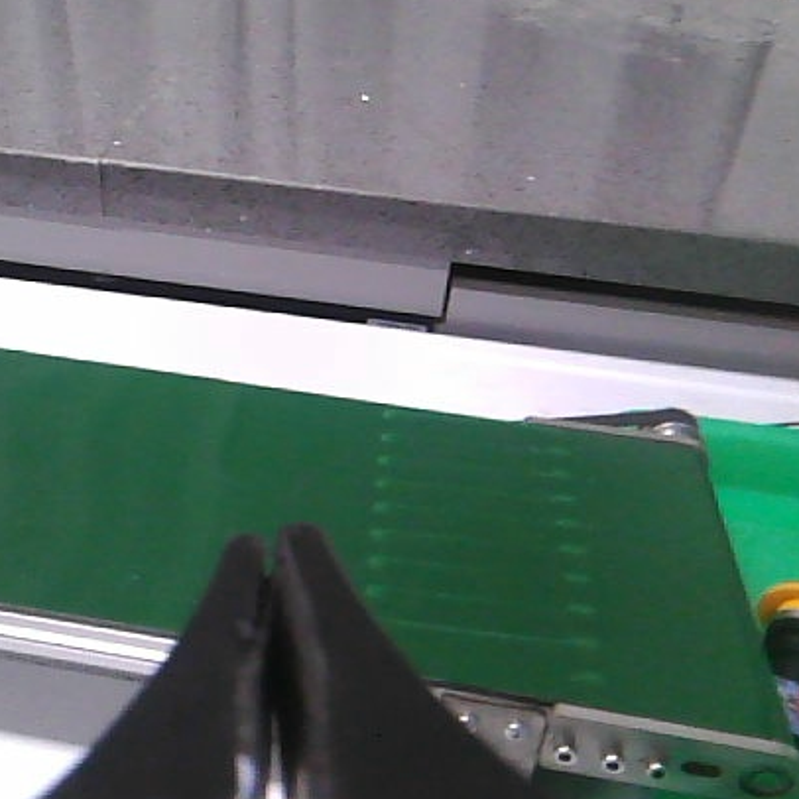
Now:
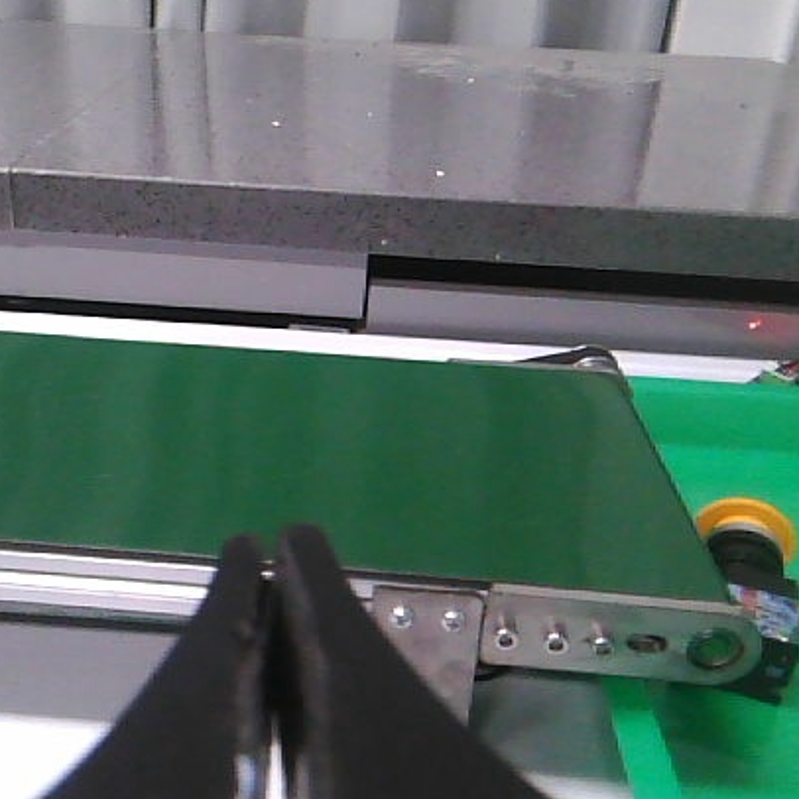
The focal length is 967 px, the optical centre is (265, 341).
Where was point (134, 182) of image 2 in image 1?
[221, 179]
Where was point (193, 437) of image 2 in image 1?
[277, 505]
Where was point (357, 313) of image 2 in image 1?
[436, 311]
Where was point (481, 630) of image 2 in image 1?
[541, 742]
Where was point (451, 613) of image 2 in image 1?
[514, 724]
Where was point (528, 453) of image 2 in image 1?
[600, 543]
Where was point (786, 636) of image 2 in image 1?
out of view
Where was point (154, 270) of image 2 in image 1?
[237, 259]
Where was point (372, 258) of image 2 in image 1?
[455, 266]
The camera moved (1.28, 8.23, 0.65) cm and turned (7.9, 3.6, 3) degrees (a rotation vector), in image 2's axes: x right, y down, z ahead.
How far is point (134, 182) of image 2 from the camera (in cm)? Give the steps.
Match in image 1: (221, 179)
Lens distortion: small
Corrected for the turn = (221, 179) rotated by (-7.9, -3.6, -3) degrees = (156, 317)
Disparity in y = 317 - 182 = 135 px
Pixels from centre = 317 - 341 = -24 px
Depth = (focal length * move down - pixels from centre * move ahead) / disparity = (967 * 8.23 - (-24) * 0.65) / 135 = (7958.41 - (-15.6)) / 135 = 7974.01 / 135 = 59.1 cm
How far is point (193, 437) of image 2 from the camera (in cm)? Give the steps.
Match in image 1: (277, 505)
Lens distortion: small
Corrected for the turn = (277, 505) rotated by (-7.9, -3.6, -3) degrees = (228, 647)
Disparity in y = 647 - 437 = 210 px
Pixels from centre = 647 - 341 = 306 px
Depth = (focal length * move down - pixels from centre * move ahead) / disparity = (967 * 8.23 - 306 * 0.65) / 210 = (7958.41 - 198.9) / 210 = 7759.51 / 210 = 37.0 cm
